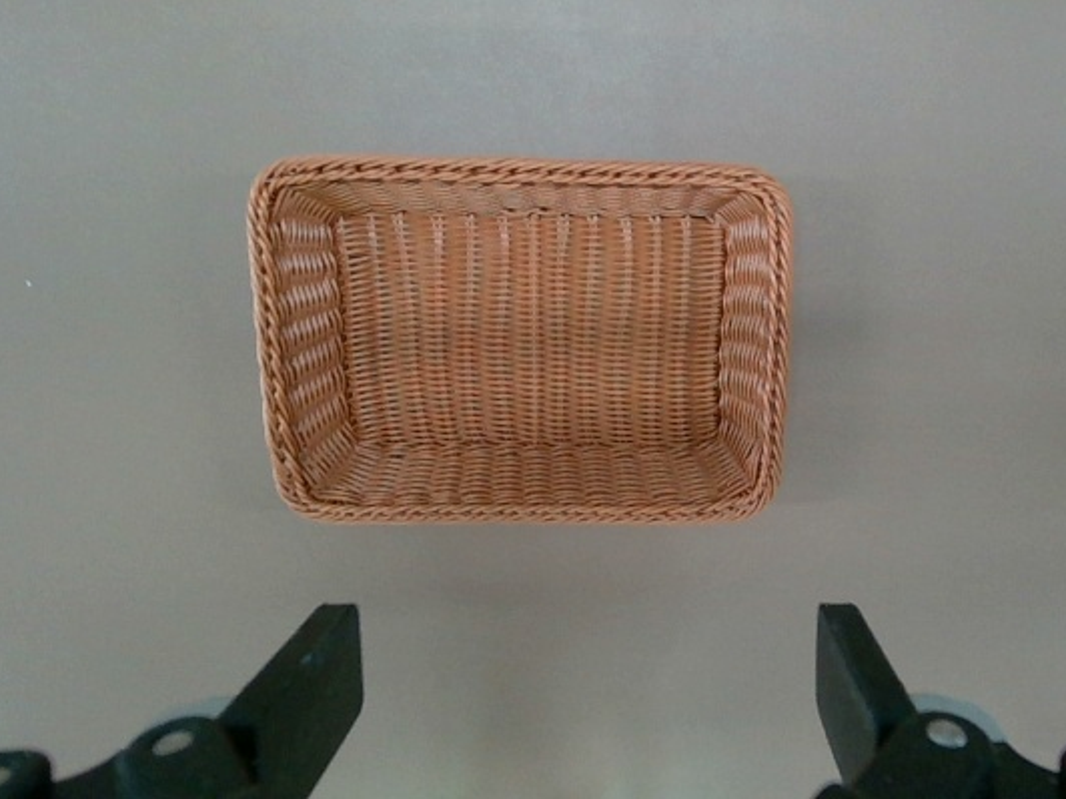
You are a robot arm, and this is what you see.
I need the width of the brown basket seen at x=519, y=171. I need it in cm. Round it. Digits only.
24
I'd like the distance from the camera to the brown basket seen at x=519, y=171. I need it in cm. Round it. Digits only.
49
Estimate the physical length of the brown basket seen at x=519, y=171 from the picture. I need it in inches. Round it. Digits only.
14
